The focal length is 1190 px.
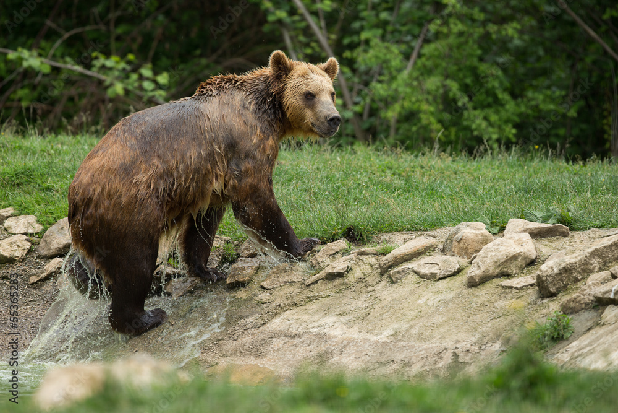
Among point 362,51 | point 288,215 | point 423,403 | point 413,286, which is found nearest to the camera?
point 423,403

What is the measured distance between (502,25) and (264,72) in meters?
15.7

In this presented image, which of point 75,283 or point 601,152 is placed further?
point 601,152

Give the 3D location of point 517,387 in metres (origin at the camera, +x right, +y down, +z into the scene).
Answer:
(1.01, 0.88, 5.78)

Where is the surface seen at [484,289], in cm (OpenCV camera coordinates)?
(131, 62, 885)

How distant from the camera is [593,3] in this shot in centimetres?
2581

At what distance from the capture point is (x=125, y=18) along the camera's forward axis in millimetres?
30234

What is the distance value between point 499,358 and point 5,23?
78.9 ft

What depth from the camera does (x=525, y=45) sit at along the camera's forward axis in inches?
1084

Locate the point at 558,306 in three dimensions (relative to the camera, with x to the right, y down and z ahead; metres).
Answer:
(1.64, 0.66, 7.80)

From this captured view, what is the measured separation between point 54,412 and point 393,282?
15.5ft

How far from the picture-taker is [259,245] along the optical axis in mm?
11211

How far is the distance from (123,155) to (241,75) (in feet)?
6.65

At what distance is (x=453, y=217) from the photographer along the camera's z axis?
1220 centimetres

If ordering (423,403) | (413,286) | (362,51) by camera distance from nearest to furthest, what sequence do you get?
1. (423,403)
2. (413,286)
3. (362,51)

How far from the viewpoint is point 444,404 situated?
18.2ft

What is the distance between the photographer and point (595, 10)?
86.7 ft

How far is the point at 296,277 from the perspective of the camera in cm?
1098

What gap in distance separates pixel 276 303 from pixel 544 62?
63.2ft

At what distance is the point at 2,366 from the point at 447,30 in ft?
53.1

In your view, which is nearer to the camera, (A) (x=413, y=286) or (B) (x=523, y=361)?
(B) (x=523, y=361)

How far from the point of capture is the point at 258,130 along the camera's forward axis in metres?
10.8

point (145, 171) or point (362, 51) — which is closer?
point (145, 171)
